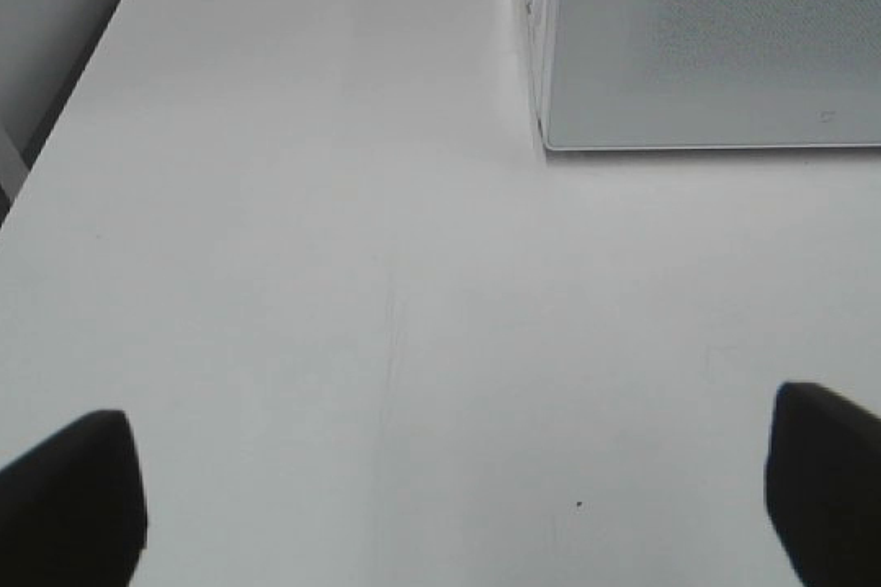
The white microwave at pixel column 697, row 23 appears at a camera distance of 458 millimeters.
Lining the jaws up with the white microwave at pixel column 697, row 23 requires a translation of 139 millimeters to the right and 33 millimeters up.
